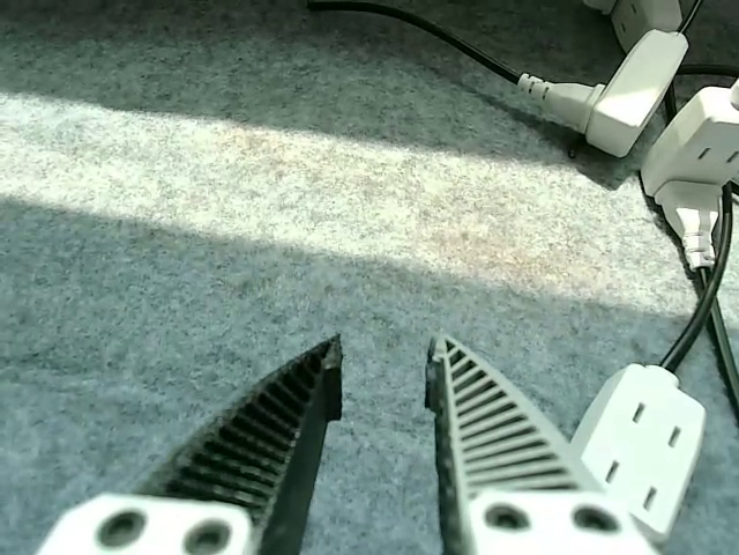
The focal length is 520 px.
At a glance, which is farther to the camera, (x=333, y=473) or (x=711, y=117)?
(x=711, y=117)

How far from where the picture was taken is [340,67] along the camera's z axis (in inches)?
10.57

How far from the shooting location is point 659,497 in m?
0.149

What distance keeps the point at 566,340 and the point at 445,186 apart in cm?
8.3

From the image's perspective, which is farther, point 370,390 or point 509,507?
point 370,390

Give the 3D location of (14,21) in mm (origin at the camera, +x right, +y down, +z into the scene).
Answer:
(-186, -134, 270)

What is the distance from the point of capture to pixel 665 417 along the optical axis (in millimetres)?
161

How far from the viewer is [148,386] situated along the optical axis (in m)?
0.175

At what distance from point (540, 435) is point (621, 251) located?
15.4 cm

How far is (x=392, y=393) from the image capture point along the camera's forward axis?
18.0cm

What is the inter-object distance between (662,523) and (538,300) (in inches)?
3.33

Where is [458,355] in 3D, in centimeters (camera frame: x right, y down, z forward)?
(2.1, 1.8, 11.9)

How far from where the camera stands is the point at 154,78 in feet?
0.835

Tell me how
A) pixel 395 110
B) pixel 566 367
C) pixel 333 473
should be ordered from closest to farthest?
1. pixel 333 473
2. pixel 566 367
3. pixel 395 110

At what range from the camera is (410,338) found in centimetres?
19.1

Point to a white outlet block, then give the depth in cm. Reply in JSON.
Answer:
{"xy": [635, 444], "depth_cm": 15.6}

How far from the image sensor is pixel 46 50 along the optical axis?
260 millimetres

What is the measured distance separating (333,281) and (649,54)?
0.550 feet
